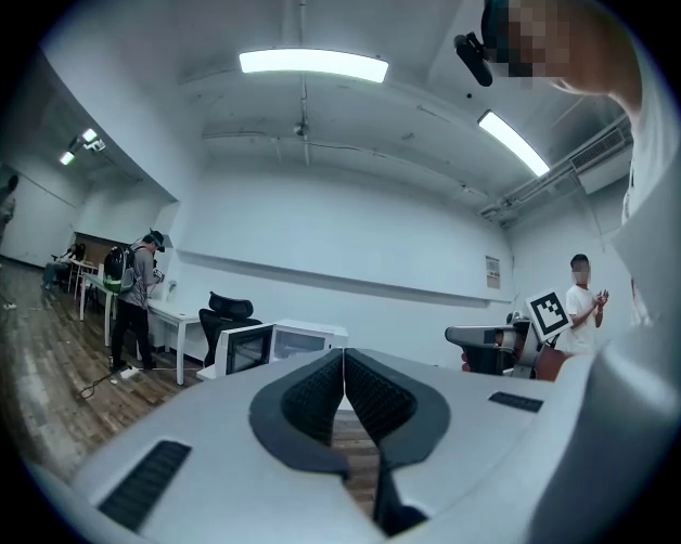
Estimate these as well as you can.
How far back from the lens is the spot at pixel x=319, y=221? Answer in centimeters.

About 201 centimeters.

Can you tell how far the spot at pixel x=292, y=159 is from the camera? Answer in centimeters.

211 centimeters.

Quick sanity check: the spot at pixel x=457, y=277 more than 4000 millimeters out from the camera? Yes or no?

No.

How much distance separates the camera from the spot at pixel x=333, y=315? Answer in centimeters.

The depth is 197 centimeters.

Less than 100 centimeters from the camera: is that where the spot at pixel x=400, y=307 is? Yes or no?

No.

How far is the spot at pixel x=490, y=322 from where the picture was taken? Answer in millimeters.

Close to 2211 millimeters.

